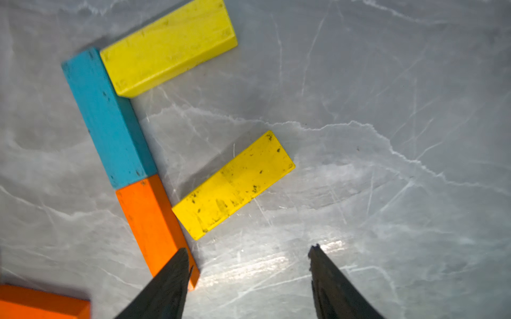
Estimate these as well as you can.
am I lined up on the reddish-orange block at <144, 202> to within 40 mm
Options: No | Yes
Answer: No
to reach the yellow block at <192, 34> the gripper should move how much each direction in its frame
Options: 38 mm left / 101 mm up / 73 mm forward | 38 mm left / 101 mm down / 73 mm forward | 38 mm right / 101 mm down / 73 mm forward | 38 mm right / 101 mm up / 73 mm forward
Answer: 38 mm left / 101 mm up / 73 mm forward
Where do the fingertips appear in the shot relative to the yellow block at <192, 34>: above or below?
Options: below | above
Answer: below
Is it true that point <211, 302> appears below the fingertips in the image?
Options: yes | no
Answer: yes
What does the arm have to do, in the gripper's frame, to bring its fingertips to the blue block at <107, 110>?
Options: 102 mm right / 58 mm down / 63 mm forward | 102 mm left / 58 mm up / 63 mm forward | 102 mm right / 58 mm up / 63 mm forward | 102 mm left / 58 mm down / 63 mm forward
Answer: 102 mm left / 58 mm up / 63 mm forward
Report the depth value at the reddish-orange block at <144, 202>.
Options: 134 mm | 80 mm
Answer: 134 mm
